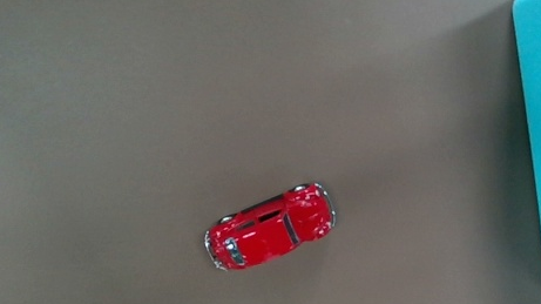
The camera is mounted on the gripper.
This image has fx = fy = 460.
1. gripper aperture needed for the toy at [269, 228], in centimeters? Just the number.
4.7
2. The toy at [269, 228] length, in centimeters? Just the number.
11.1
